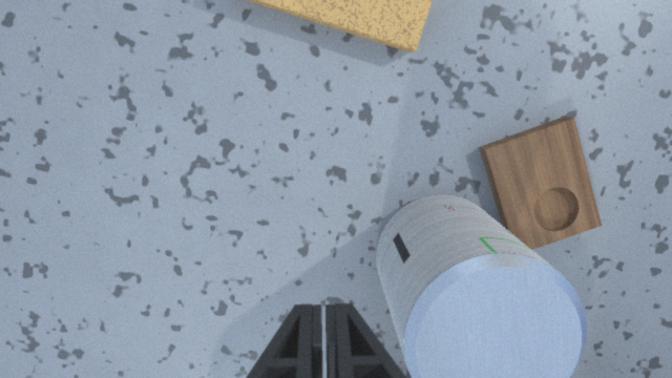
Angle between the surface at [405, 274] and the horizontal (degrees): 90
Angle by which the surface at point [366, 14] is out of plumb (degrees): 90
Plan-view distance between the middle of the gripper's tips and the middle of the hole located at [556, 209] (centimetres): 13
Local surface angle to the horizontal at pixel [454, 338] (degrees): 0
